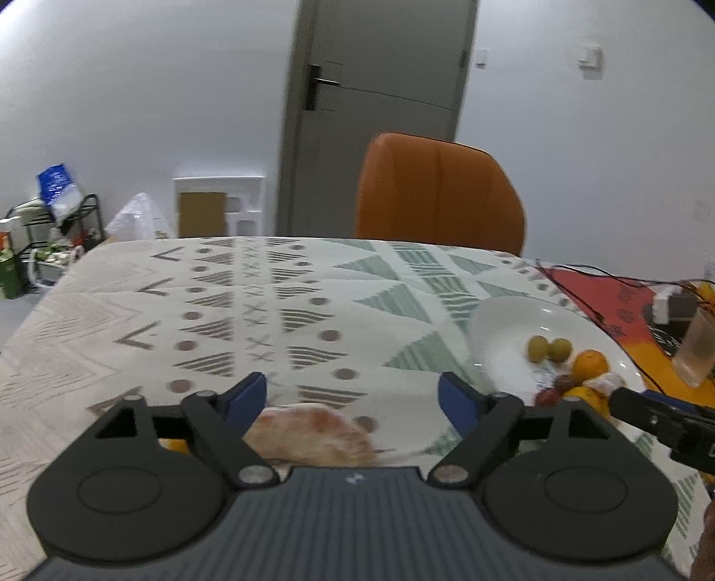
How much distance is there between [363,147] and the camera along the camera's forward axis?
1.519 m

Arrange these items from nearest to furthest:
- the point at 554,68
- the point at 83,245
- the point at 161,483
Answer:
the point at 161,483, the point at 554,68, the point at 83,245

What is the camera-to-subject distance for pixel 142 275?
1.085ft

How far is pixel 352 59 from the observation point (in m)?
1.262

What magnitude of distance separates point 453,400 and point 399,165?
2.100ft

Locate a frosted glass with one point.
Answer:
(697,349)

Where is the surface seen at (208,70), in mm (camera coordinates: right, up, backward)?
(-665, 1037, -1144)

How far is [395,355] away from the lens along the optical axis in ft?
0.912

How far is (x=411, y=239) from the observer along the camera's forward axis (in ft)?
2.384

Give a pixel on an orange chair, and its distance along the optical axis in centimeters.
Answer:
[438,197], 75.6 centimeters

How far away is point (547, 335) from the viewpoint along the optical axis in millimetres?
317

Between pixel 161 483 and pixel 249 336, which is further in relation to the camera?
pixel 249 336

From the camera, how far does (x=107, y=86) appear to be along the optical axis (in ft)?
3.312

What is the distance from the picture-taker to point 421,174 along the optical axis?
70.9 centimetres

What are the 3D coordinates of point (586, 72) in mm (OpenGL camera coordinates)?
(764, 744, -692)

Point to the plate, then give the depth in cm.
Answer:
(501,331), 30.8 cm

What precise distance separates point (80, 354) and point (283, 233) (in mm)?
1512

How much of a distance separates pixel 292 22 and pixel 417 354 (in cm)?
157.4

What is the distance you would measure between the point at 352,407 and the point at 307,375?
0.140ft

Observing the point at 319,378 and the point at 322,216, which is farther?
the point at 322,216

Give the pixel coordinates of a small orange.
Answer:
(174, 445)
